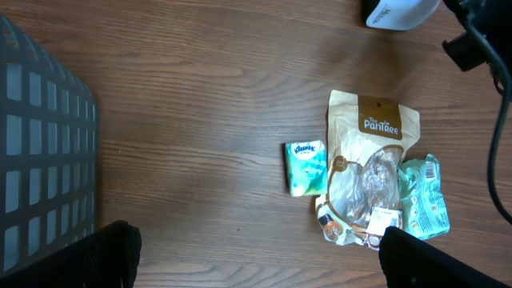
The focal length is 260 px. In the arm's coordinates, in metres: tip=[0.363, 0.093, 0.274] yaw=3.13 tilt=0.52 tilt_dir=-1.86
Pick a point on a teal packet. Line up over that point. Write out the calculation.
Teal packet: pixel (424, 206)
Going straight down, the gripper lands at: (225, 176)
Gap right in the picture ≈ 0.299 m
Gap up in the picture ≈ -0.047 m
Picture right, in the arm's axes = (cos(yaw), sin(yaw)) = (cos(3.13), sin(3.13)) = (-1.000, 0.012)
Picture up, in the arm's axes = (-sin(yaw), cos(yaw)) = (-0.012, -1.000)
Move = gap right * picture right + gap up * picture up = 0.299 * (-1.000, 0.012) + (-0.047) * (-0.012, -1.000) = (-0.298, 0.051) m
Goal = tip + move = (0.363, 0.093) + (-0.298, 0.051) = (0.065, 0.144) m
Length of the move = sqrt((-0.298)^2 + 0.051^2) = 0.302 m
Already lined up (within 0.02 m)? 0.302 >= 0.02, so no
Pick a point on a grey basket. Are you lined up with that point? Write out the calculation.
Grey basket: pixel (49, 112)
Going straight down, the gripper lands at: (225, 176)
Gap right in the picture ≈ -0.146 m
Gap up in the picture ≈ 0.063 m
Picture right, in the arm's axes = (cos(yaw), sin(yaw)) = (cos(3.13), sin(3.13)) = (-1.000, 0.012)
Picture up, in the arm's axes = (-sin(yaw), cos(yaw)) = (-0.012, -1.000)
Move = gap right * picture right + gap up * picture up = -0.146 * (-1.000, 0.012) + 0.063 * (-0.012, -1.000) = (0.145, -0.065) m
Goal = tip + move = (0.363, 0.093) + (0.145, -0.065) = (0.508, 0.028) m
Length of the move = sqrt(0.145^2 + (-0.065)^2) = 0.159 m
Lined up (within 0.02 m)? 0.159 >= 0.02, so no
